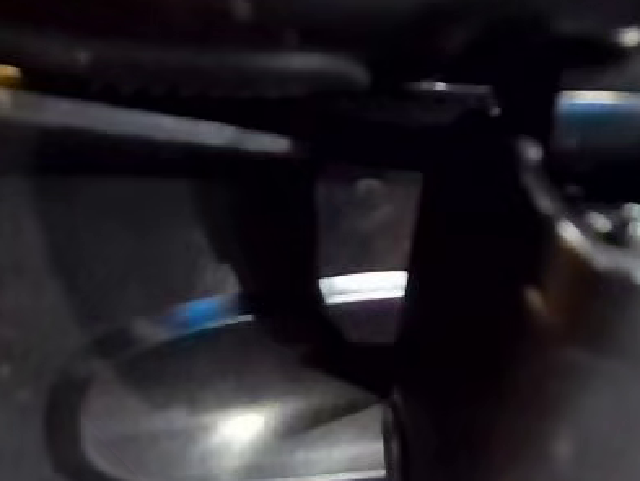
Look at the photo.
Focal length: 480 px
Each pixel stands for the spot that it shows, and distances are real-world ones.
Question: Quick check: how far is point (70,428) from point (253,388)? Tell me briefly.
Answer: Approximately 1.3 inches.

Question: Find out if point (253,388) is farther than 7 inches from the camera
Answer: No.

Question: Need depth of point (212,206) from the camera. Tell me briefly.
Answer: Somewhere near 3.2 inches.

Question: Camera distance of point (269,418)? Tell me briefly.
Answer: Depth: 3.9 inches.

